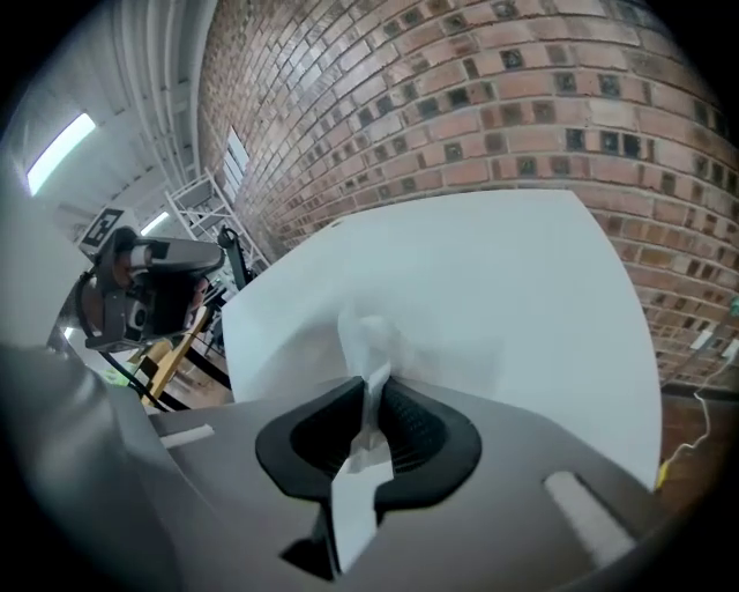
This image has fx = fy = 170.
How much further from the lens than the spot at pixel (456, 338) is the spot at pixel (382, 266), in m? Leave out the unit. 0.126
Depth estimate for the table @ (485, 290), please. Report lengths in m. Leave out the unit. 0.149
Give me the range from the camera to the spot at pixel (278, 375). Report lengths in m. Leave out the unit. 0.172
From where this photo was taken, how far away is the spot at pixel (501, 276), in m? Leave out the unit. 0.151
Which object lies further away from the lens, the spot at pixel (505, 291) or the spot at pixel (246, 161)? spot at pixel (246, 161)
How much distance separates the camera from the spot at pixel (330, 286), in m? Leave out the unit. 0.274
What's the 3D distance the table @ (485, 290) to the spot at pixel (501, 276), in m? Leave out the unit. 0.026
